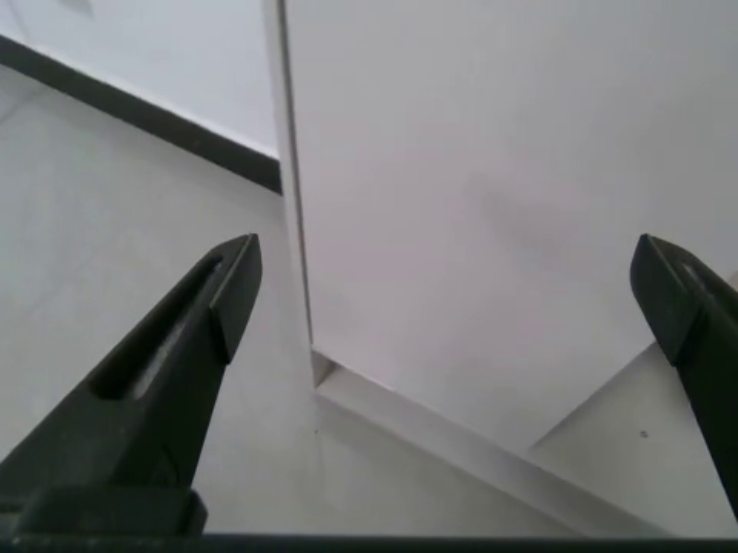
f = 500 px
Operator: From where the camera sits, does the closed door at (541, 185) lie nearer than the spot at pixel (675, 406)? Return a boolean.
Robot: True
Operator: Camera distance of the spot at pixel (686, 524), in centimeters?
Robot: About 54.2 cm.
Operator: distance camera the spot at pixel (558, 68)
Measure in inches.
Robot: About 9.2 in.
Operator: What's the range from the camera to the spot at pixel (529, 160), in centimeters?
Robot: About 27.9 cm.
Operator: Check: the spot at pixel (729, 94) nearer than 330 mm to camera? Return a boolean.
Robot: True
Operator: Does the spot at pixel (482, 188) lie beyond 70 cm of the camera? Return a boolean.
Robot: False
